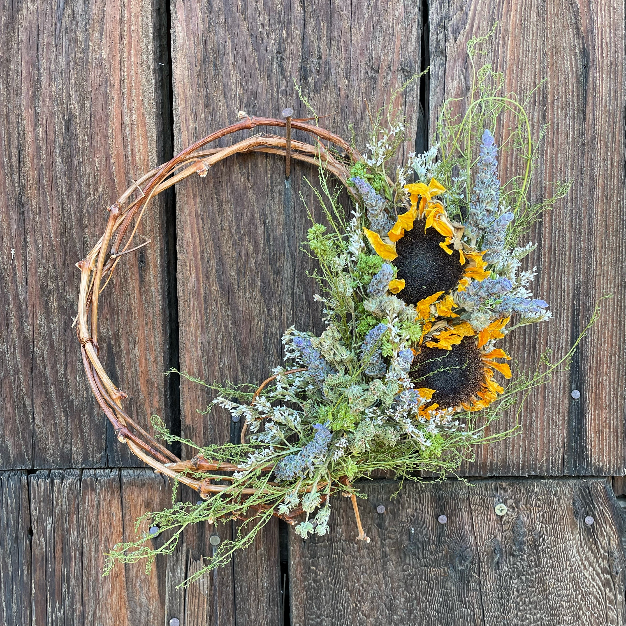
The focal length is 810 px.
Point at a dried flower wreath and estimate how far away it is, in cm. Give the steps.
Location: (377, 322)
Edge pixels: (110, 566), (527, 119)
Size in pixels = sqrt((527 - 110)**2 + (566 - 119)**2) = 611 px
Physical size ~ 45.3 cm
Distance from the camera = focal length * physical size / size in pixels = 810 * 45.3 / 611 = 60.1 cm
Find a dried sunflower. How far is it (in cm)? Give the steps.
Location: (429, 248)
Edge pixels: (405, 186), (446, 293)
Size in pixels = sqrt((446 - 405)**2 + (293 - 186)**2) = 115 px
Physical size ~ 8.4 cm
Distance from the camera = focal length * physical size / size in pixels = 810 * 8.4 / 115 = 59.2 cm
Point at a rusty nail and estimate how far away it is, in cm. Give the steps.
Location: (288, 141)
Edge pixels: (287, 178), (288, 109)
Size in pixels = sqrt((288 - 287)**2 + (178 - 109)**2) = 69 px
Physical size ~ 5.4 cm
Distance from the camera = focal length * physical size / size in pixels = 810 * 5.4 / 69 = 63.4 cm
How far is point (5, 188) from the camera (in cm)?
66.6
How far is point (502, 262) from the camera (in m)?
0.594
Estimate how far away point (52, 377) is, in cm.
66.7
